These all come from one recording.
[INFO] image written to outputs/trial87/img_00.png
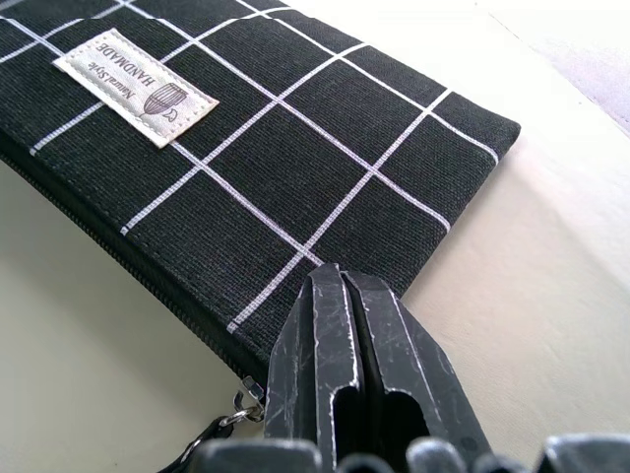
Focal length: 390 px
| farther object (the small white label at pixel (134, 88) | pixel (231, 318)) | the small white label at pixel (134, 88) |
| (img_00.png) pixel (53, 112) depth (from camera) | 12 cm |
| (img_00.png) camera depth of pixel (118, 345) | 11 cm |
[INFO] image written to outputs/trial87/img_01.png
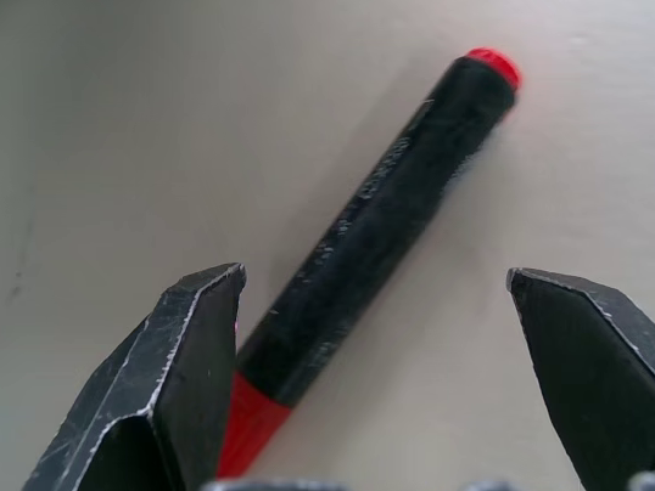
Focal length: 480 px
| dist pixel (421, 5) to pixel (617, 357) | 11 cm |
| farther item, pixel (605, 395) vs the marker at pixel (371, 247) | the marker at pixel (371, 247) |
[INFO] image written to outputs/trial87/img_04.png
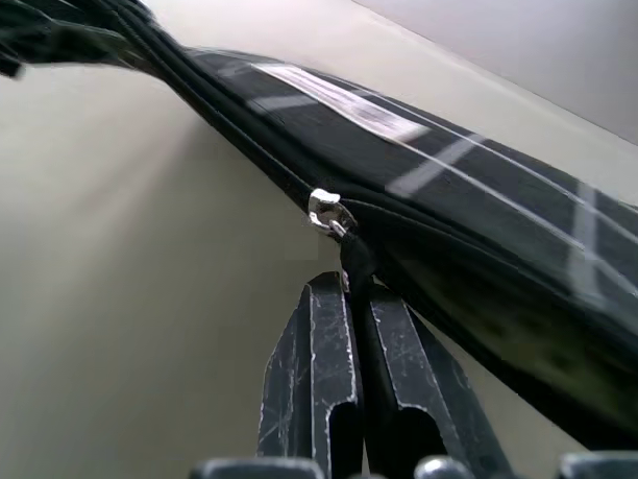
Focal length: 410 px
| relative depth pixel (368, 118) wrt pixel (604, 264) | 4 cm |
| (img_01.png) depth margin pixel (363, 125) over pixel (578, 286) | 5 cm |
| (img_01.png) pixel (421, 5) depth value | 13 cm |
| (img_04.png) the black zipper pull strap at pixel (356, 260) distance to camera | 9 cm |
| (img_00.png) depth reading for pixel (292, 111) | 13 cm |
